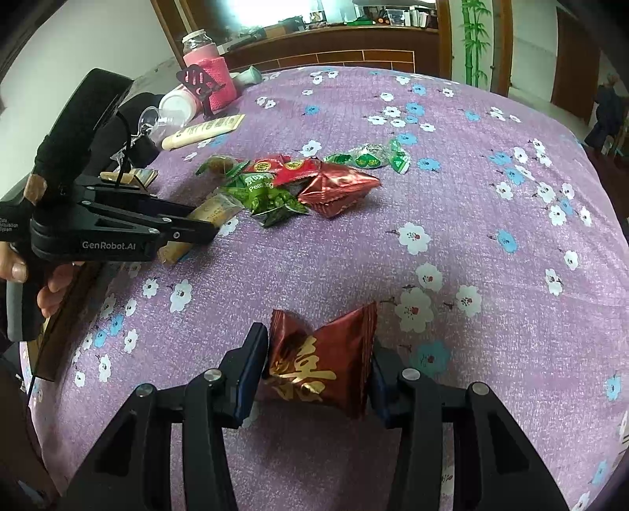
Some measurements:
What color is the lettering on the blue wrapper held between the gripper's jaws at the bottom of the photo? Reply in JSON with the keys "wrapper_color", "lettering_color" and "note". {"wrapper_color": "brownish red", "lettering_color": "gold", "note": "The wrapper between the jaws is not blue."}
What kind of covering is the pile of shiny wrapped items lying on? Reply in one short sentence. The pile is lying on a purple cloth with a flower pattern.
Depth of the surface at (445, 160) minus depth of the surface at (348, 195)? 3.5 cm
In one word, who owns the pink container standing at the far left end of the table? Unknown
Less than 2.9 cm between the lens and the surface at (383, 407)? No
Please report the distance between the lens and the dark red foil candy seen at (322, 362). 8.9 cm
